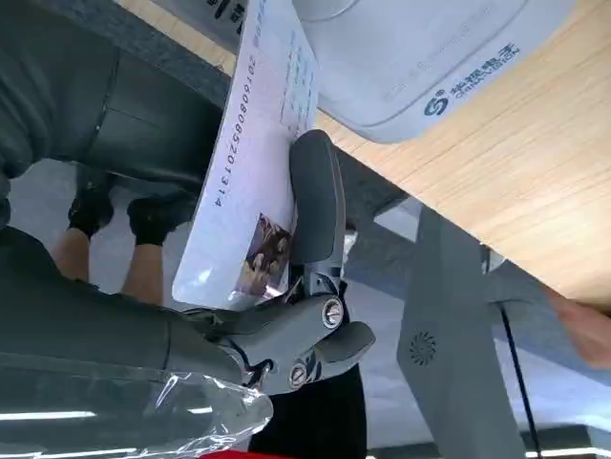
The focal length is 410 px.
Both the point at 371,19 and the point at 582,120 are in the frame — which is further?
the point at 582,120

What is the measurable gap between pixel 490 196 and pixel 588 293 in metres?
0.166

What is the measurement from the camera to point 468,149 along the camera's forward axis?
215 millimetres

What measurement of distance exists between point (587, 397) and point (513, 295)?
255.0 cm

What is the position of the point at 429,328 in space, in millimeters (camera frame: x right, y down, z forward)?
(347, 278, 1167)

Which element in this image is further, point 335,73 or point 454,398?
point 454,398

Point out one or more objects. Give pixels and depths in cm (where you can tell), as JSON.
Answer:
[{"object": "white sensor", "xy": [403, 56], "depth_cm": 14.1}, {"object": "card", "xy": [245, 163]}]

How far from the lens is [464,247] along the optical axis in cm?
135.0

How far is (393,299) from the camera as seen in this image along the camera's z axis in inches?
82.27

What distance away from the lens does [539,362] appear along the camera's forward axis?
2942mm

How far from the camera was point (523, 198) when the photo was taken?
0.243 m

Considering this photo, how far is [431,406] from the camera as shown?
105.7 cm

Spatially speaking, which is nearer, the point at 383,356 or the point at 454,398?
the point at 454,398

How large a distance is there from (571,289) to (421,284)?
948 mm

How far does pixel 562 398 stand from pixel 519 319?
2.101 m

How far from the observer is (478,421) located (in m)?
0.987

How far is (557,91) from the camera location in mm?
185

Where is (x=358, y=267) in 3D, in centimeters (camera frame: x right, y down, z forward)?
(22.4, 16.1, 176.8)
